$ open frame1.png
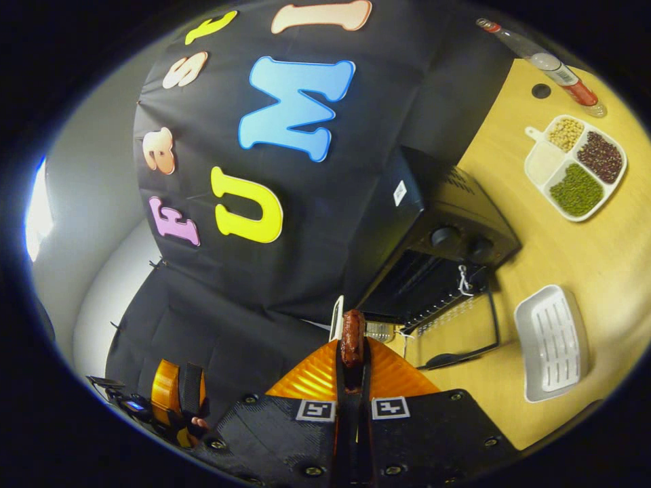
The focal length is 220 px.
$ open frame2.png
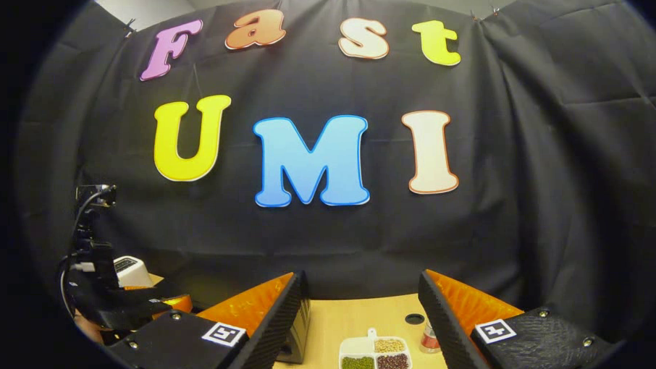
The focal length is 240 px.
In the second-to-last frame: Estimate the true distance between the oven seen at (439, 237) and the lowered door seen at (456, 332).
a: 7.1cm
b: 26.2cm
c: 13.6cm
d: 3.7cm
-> b
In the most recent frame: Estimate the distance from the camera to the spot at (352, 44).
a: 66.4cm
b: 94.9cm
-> a
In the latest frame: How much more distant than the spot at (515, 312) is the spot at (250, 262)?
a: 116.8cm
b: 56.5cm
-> b
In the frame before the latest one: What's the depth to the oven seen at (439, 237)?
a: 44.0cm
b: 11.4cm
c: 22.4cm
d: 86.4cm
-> c
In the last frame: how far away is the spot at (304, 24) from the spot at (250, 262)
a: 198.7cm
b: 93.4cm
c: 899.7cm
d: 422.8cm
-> b
